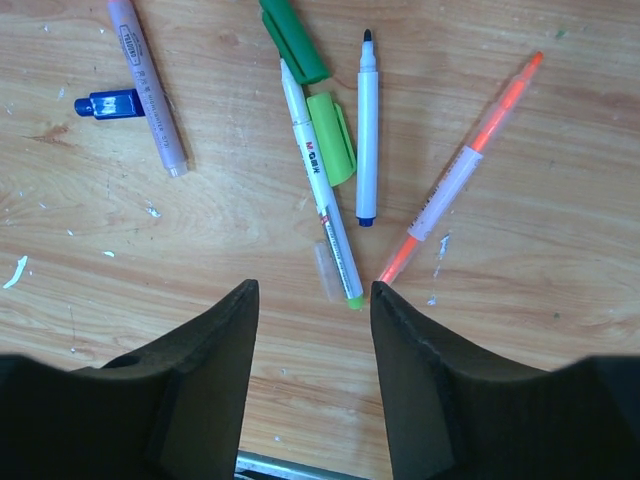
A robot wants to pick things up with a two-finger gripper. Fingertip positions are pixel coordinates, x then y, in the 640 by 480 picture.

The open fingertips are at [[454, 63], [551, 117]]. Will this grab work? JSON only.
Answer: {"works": false, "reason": "off_balance"}

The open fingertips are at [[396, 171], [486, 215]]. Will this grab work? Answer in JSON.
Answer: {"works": true}

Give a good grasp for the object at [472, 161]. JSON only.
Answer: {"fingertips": [[423, 159], [481, 195]]}

